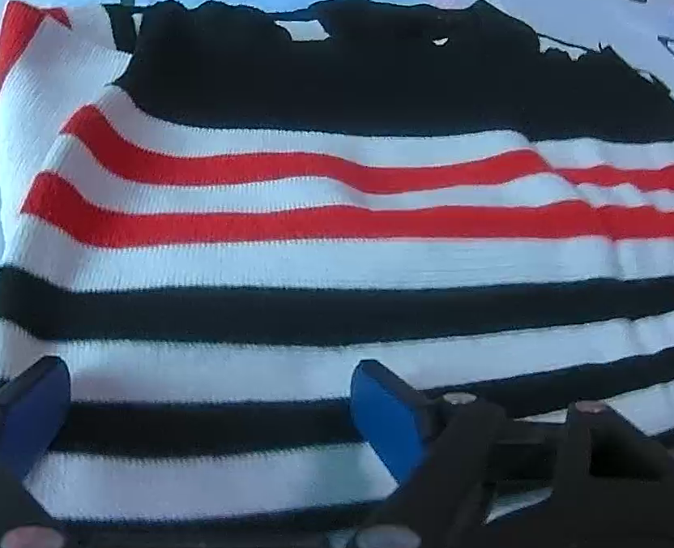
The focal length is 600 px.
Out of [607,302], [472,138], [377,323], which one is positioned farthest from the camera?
[472,138]

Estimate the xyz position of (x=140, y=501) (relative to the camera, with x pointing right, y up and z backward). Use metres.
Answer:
(-0.047, -0.058, -0.138)

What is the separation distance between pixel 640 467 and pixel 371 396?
0.065m

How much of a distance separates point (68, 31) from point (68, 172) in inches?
4.10

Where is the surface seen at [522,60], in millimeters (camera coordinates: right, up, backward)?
(119, 127, -345)

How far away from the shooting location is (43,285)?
15.5 centimetres

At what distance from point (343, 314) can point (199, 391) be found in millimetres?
49

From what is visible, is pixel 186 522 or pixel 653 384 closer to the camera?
pixel 186 522

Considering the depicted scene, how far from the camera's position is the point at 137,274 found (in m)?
0.171

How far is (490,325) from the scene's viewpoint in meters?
0.198

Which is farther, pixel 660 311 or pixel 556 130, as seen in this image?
pixel 556 130

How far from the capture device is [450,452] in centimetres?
8.7

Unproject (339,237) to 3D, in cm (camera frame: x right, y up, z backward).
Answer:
(0.1, 1.2, -19.7)

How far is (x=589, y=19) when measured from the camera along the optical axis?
17.89 inches

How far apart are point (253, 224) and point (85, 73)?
0.111m

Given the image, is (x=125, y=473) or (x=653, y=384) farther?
(x=653, y=384)

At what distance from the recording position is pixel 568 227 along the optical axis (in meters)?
0.225

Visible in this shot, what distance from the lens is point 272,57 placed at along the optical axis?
0.883ft

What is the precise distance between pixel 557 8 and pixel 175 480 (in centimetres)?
46.8

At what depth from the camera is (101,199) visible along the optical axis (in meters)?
0.184

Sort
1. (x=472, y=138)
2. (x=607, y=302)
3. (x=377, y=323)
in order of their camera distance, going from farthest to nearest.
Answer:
(x=472, y=138) → (x=607, y=302) → (x=377, y=323)

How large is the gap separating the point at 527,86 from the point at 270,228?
205 mm

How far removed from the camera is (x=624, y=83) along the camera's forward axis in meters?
0.362
